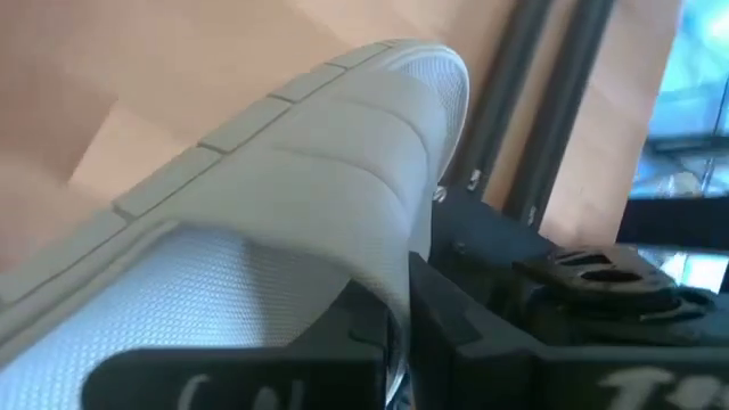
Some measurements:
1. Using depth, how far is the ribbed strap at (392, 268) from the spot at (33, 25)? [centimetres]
Around 21.6 cm
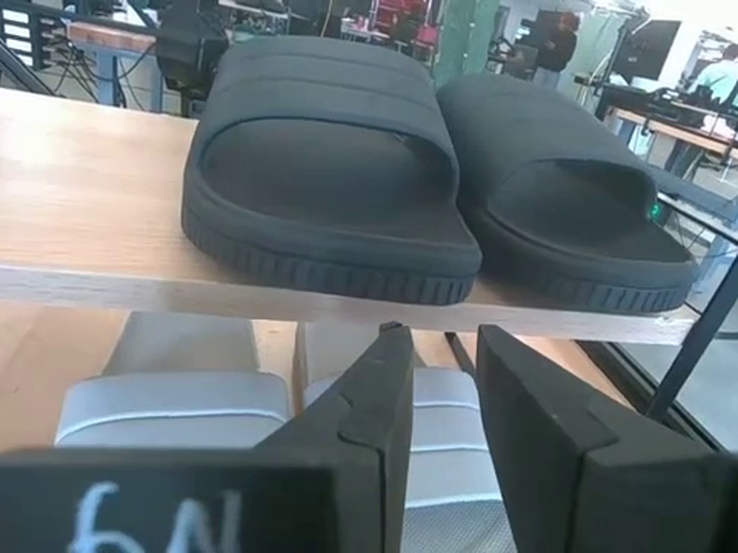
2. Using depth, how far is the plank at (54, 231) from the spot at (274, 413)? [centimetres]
Around 11.5 cm
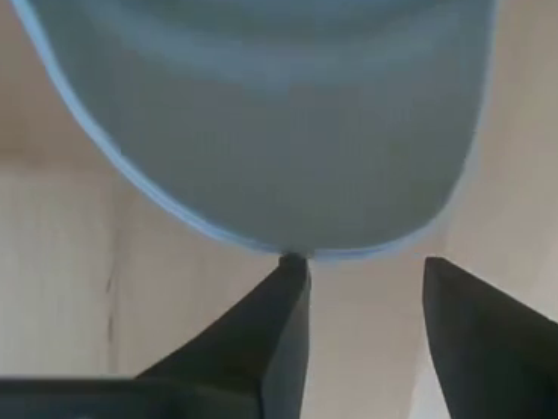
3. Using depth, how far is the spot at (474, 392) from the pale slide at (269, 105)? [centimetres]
Around 7.7 cm
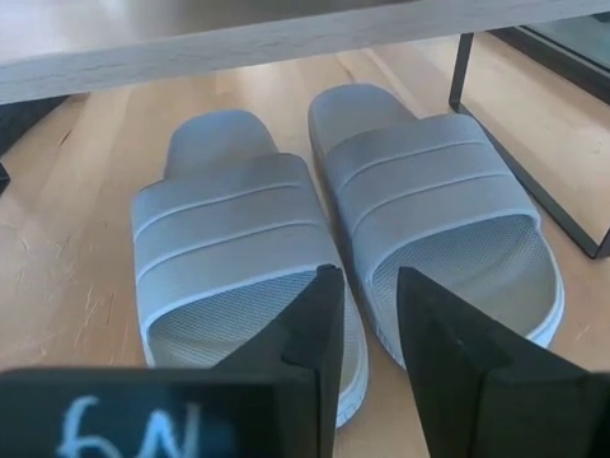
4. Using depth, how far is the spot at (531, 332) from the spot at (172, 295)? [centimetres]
Around 15.3 cm
